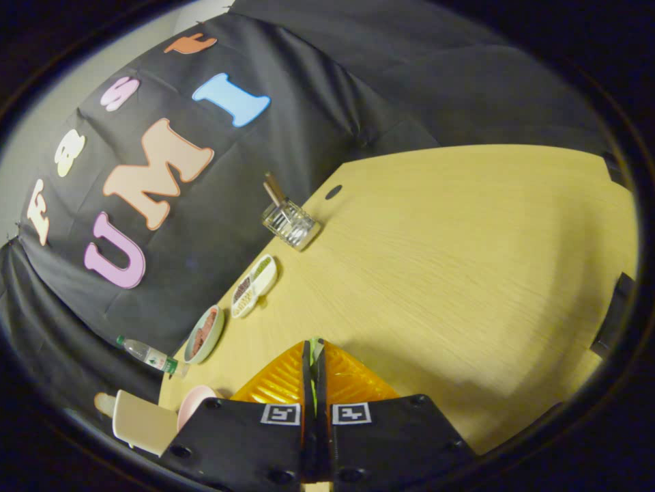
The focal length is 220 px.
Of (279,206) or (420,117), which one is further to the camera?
(420,117)

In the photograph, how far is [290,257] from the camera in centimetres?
47.3

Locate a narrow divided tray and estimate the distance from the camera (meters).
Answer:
[254,285], 0.467 meters

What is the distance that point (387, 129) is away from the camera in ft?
2.505

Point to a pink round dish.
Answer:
(195, 403)

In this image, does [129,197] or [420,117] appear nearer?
[129,197]

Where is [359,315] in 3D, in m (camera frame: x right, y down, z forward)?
(0.033, 0.081, 0.218)

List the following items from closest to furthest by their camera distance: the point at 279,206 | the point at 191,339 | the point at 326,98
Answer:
the point at 279,206 → the point at 191,339 → the point at 326,98

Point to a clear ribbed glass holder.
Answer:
[288, 223]

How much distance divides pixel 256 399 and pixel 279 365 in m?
0.032

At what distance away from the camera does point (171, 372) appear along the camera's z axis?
40.1cm

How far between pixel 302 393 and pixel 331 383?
1.6cm

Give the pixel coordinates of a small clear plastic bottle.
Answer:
[147,355]

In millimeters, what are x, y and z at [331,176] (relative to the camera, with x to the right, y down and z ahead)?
(17, -280, 755)

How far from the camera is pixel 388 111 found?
0.722m

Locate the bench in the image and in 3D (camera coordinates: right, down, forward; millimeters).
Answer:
(455, 260), at (114, 14, 176)

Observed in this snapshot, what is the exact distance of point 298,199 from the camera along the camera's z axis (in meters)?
0.775

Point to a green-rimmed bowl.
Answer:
[205,333]

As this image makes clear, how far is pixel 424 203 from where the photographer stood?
0.269 m

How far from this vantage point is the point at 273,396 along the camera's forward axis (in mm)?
75

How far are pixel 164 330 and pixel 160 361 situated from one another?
0.431 m

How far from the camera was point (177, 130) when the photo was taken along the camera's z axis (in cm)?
56.9

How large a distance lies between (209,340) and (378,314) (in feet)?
1.357
